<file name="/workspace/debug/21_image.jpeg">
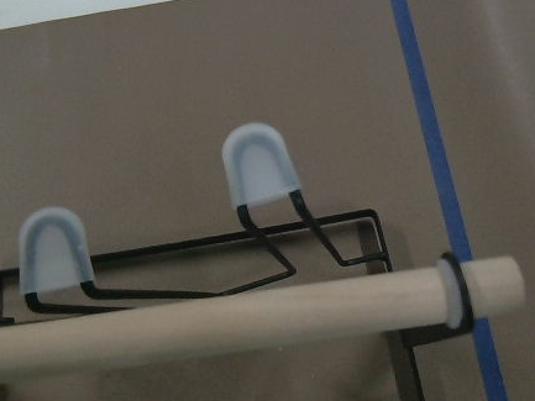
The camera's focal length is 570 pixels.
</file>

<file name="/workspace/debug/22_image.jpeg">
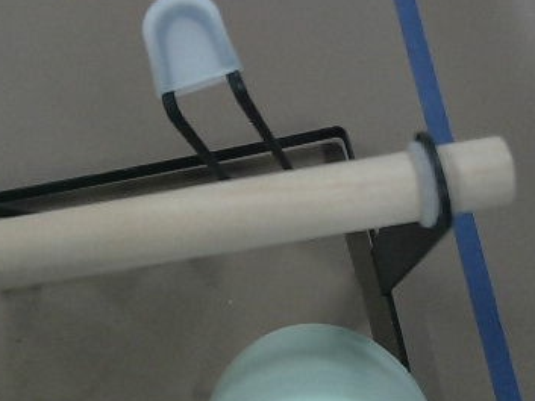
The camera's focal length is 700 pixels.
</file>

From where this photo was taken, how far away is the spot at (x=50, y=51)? 13.7 in
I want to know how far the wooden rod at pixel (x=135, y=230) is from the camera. 5.5 in
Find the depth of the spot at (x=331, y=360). 5.8 in
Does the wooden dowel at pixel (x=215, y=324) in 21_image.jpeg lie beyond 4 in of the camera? Yes
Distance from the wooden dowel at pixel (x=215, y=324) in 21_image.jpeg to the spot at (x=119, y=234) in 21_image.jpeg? 8.4 in
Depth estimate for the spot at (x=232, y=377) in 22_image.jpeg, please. 6.2 in
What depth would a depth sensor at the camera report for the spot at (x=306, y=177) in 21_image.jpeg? 13.3 in
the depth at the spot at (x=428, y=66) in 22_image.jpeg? 13.1 in
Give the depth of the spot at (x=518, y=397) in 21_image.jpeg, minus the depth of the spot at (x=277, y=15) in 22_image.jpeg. -2.1 in
